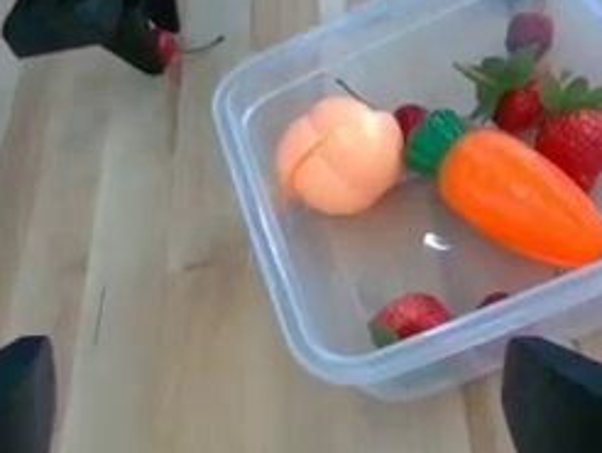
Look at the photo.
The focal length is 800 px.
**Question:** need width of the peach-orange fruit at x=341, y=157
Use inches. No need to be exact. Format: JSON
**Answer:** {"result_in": 2}

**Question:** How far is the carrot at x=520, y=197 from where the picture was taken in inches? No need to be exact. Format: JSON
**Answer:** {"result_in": 12}

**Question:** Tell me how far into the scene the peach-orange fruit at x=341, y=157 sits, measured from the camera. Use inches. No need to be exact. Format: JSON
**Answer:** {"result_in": 13}

